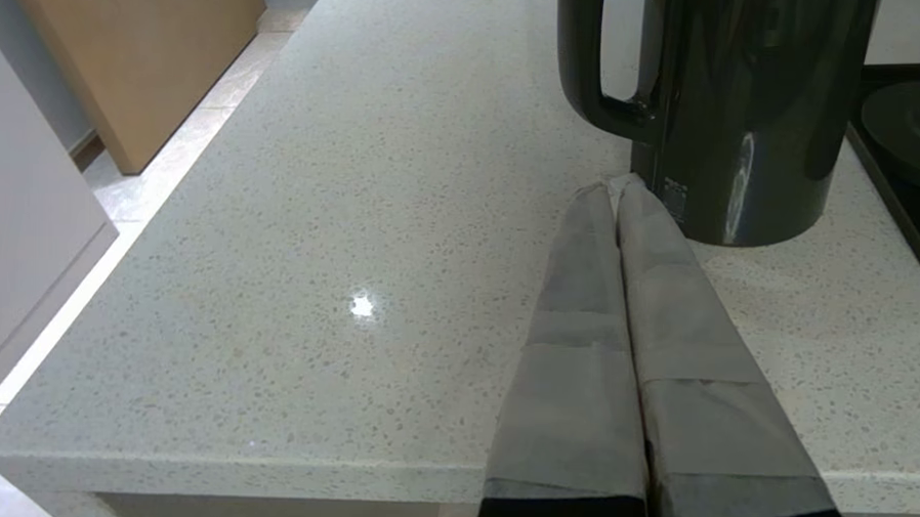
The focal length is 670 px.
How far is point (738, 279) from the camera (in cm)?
43.1
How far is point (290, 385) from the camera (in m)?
0.388
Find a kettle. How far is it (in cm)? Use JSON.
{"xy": [756, 51], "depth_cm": 36.2}
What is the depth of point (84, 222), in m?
1.897
